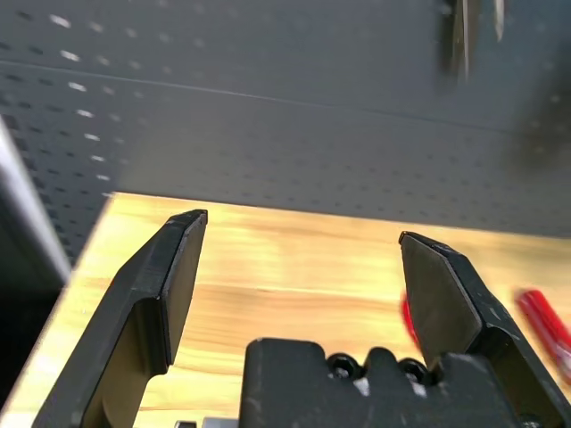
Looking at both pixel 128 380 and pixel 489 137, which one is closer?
pixel 128 380

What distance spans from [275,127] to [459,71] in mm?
155

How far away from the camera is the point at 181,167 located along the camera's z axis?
33.9 centimetres

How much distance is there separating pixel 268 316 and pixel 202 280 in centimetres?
6.7

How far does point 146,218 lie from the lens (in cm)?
35.3

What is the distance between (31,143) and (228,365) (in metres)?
0.264

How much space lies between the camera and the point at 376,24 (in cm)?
25.1

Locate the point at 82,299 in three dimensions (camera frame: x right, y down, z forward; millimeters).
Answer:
(-164, 68, 290)

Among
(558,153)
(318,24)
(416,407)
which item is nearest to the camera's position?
(416,407)

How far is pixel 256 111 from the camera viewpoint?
0.978 feet

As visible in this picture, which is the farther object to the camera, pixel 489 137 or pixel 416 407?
pixel 489 137

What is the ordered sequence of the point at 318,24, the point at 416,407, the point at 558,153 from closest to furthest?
the point at 416,407, the point at 318,24, the point at 558,153

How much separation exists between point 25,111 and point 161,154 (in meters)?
0.113

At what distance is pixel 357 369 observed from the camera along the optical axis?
6.2 centimetres

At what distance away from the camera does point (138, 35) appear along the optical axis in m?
0.255

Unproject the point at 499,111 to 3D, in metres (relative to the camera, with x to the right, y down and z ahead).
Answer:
(0.188, -0.090, 0.302)

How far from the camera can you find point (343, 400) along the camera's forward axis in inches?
2.17

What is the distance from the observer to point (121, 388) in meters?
0.069

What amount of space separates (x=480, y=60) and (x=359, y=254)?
0.189 m

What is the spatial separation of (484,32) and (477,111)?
66 mm

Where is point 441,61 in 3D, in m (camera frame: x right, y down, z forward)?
(0.123, -0.120, 0.269)

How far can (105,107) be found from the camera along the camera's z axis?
0.965 ft

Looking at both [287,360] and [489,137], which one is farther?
[489,137]
